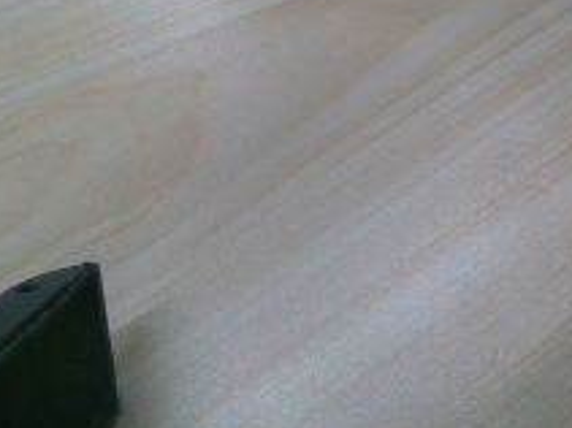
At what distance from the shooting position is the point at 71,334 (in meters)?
0.079

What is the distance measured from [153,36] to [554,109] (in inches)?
3.67

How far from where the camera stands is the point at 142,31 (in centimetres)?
14.5

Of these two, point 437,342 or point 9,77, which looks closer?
point 437,342

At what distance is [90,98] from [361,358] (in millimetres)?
83

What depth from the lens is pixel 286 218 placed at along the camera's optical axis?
0.117m

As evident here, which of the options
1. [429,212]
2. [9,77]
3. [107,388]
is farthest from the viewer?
[9,77]

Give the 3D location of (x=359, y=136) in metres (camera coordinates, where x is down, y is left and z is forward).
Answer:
(-0.016, -0.016, 0.125)

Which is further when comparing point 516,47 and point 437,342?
point 516,47

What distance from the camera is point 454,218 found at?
0.113 metres

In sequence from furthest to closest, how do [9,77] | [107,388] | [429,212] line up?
1. [9,77]
2. [429,212]
3. [107,388]

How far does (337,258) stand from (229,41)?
62mm

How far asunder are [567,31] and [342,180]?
0.067 meters

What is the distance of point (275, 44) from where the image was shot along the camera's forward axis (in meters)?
0.140

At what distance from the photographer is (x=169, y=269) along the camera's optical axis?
11.3 centimetres

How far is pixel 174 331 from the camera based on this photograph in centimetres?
10.7

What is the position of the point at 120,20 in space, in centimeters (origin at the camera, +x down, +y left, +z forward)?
(-4.6, 3.9, 14.8)

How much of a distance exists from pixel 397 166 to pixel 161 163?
0.160 ft

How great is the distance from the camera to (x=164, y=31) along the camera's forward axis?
0.145 m

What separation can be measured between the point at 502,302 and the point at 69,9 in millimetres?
123

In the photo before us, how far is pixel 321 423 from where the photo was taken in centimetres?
9.6

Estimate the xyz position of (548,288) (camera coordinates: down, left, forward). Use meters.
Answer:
(0.014, -0.049, 0.104)

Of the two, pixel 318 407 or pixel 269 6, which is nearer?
pixel 318 407
